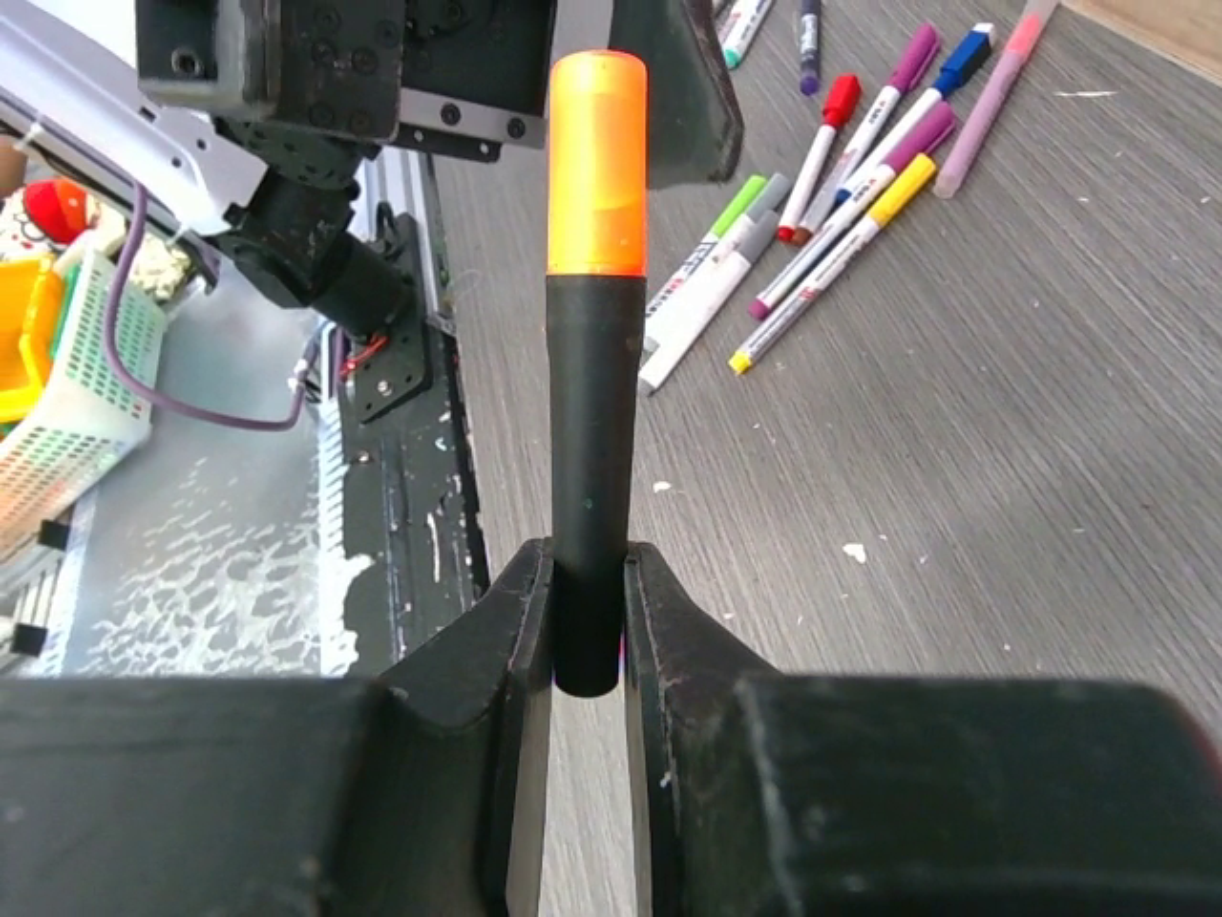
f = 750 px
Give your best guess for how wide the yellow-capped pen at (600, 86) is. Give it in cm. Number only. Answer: 1.4
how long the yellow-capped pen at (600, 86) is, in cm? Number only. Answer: 10.3
